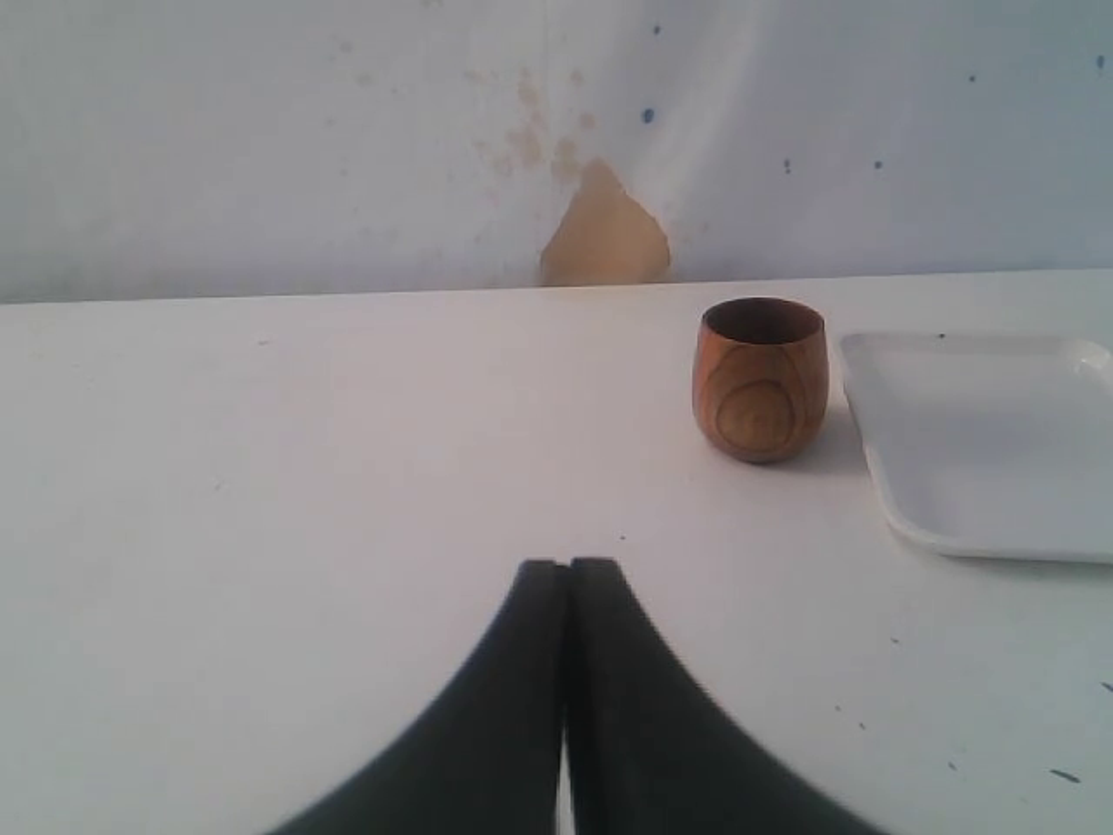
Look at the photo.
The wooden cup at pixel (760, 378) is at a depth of 45.3 centimeters.
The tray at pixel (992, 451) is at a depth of 47.9 centimeters.
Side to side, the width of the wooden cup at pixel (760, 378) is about 7.3 centimeters.
